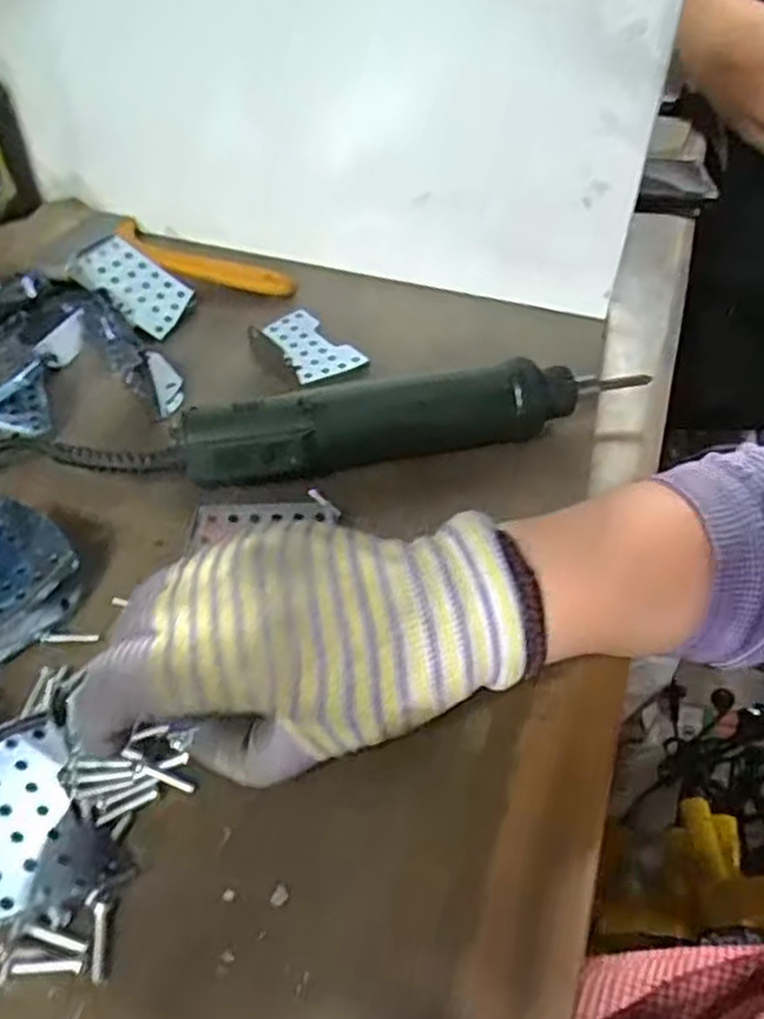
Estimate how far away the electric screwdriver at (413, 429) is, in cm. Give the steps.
Edges: (180, 456), (650, 375)
Actual size parallel to the image plane ≈ 24.7 cm
Size in the image = √((650 - 180)² + (456 - 375)²) = 477 px
Focal length ≈ 790 px
Distance from the camera = focal length × actual size / size in the image = 790 × 24.7 / 477 = 40.9 cm
